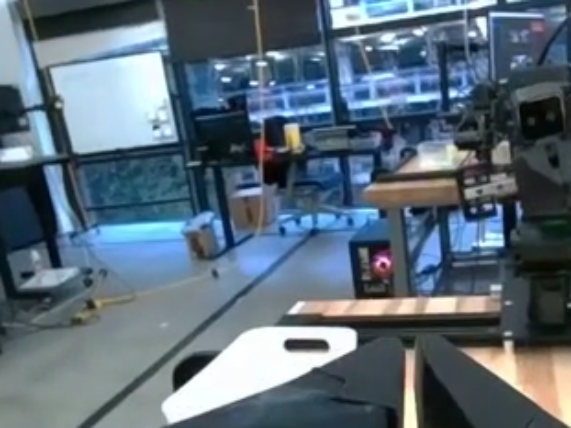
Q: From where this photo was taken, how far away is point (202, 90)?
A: 477 cm
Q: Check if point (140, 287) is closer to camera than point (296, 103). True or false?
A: True
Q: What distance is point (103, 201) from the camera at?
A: 510 cm
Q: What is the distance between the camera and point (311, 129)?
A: 429 cm
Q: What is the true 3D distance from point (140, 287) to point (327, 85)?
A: 198 cm
